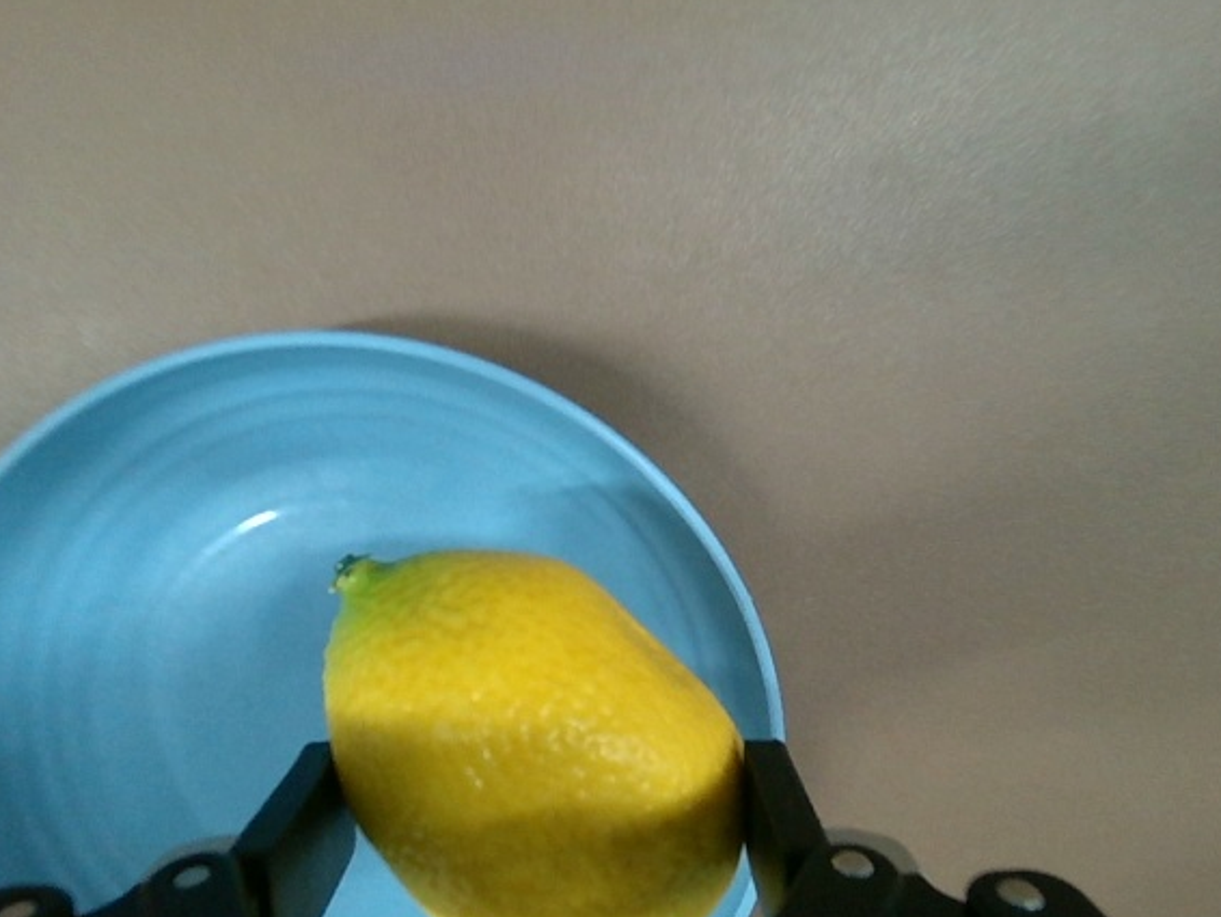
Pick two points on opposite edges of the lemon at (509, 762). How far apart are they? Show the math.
True size ≈ 6.8 cm
Edges: (335, 762), (743, 762)
Apparent size = 743 - 335 = 408 px
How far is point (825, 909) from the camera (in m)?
0.100
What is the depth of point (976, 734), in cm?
21.4
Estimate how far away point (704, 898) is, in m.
0.135
